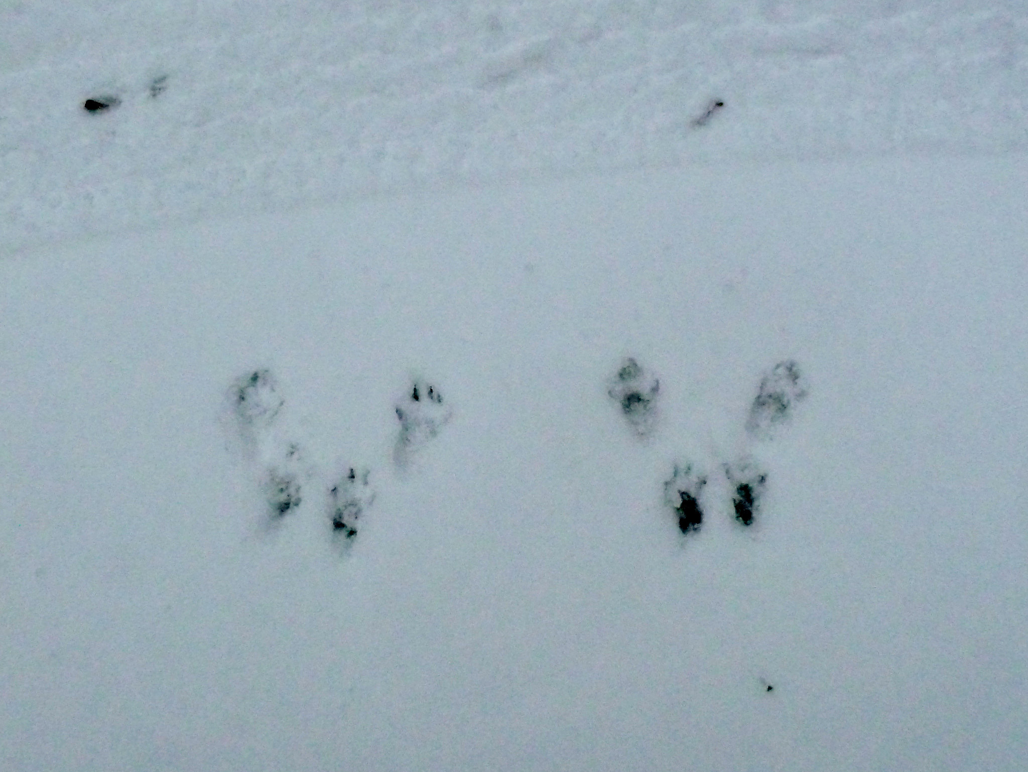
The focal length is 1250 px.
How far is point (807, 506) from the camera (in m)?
0.69
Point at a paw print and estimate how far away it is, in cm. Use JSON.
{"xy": [419, 418], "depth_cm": 70.2}
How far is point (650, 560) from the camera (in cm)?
68.1
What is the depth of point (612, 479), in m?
0.69
